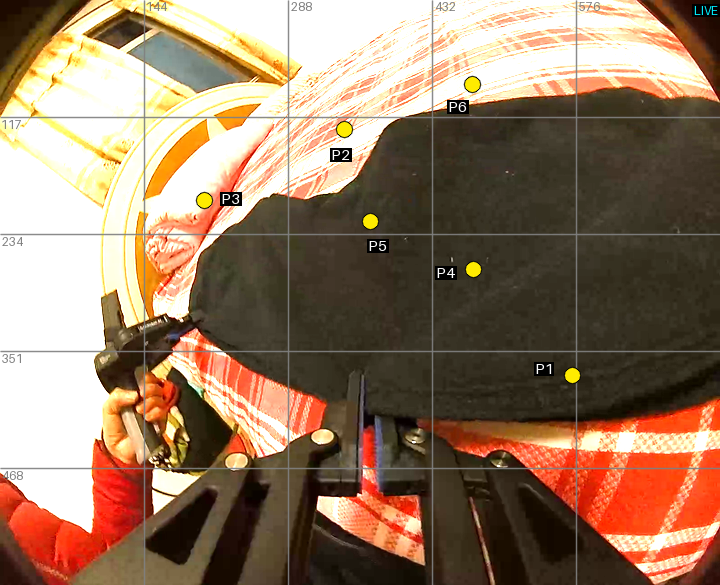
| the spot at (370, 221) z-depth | 16.3 cm |
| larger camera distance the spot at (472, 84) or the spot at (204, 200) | The spot at (204, 200) |
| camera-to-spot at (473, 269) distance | 11.5 cm |
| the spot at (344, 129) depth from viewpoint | 29.5 cm |
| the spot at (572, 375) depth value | 7.3 cm |
